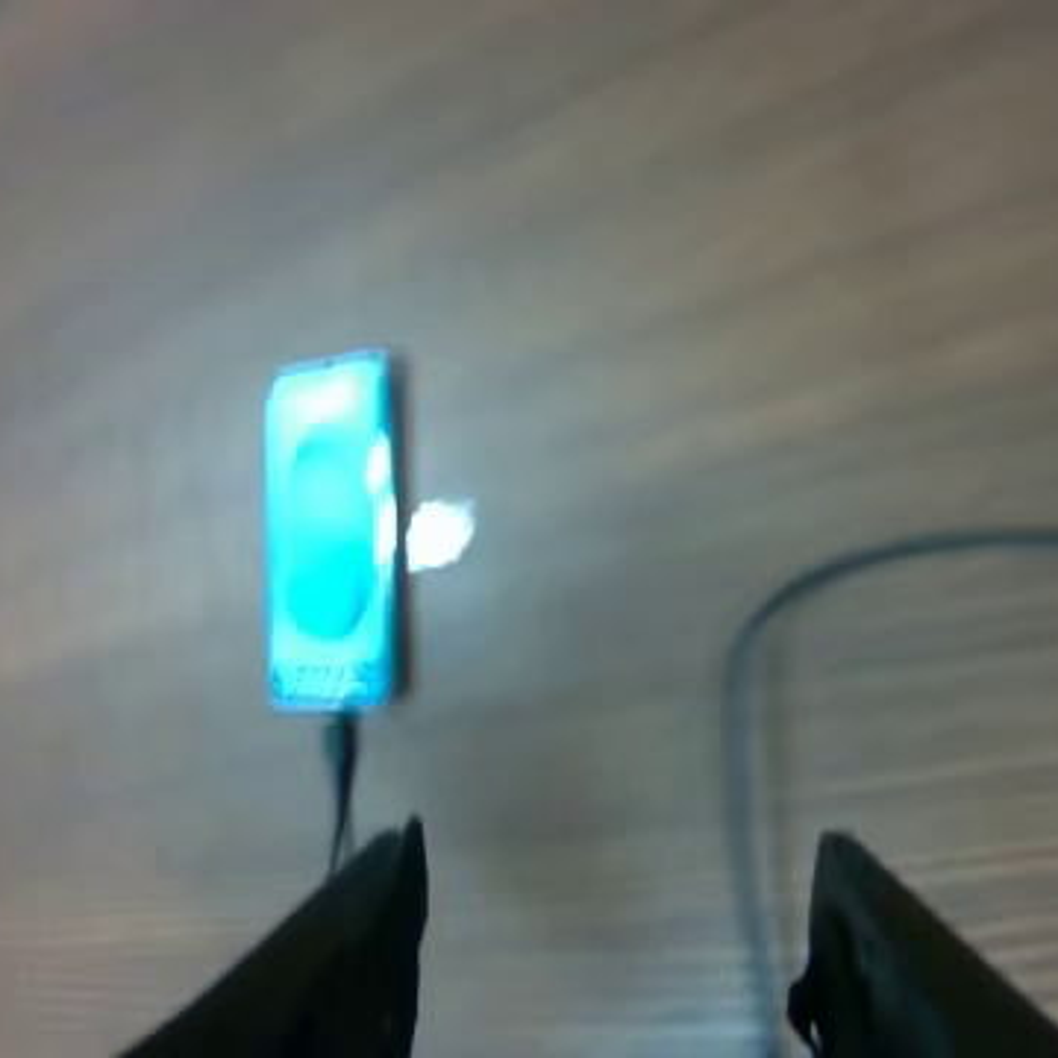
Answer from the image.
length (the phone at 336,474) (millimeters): 150
